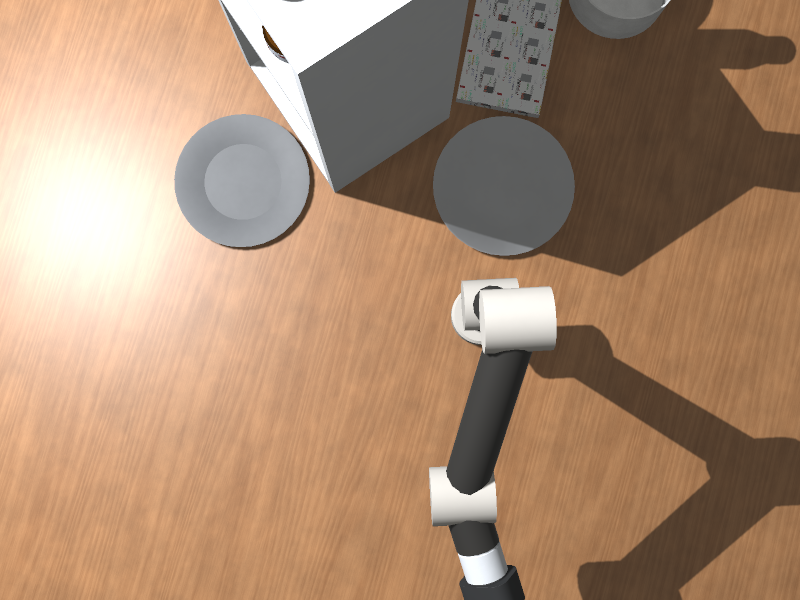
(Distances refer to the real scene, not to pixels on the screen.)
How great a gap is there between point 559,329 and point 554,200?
21.3 cm

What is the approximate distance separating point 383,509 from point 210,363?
0.368 metres

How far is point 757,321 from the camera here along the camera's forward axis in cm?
167.6

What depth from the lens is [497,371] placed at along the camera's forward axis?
1.166 metres

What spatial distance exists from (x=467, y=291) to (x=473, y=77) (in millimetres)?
435

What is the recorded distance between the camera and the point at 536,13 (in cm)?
170.8

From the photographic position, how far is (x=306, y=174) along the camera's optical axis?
1.687 m

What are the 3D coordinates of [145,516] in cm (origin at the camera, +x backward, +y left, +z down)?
(-164.5, 41.0, 34.9)

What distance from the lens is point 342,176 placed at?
1627 mm

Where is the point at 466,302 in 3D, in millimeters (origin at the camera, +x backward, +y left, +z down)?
(-1445, -94, 4)

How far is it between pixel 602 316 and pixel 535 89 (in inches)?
15.44

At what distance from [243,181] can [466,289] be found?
0.468m

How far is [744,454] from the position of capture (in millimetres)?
1654

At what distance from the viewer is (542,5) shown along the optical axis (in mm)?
1710

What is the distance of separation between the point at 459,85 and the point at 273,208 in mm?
370

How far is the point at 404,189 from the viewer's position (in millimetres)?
1700

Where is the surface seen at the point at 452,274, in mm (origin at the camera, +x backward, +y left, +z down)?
(-1685, -87, -42)

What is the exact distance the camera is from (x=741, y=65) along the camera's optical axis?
1720 mm
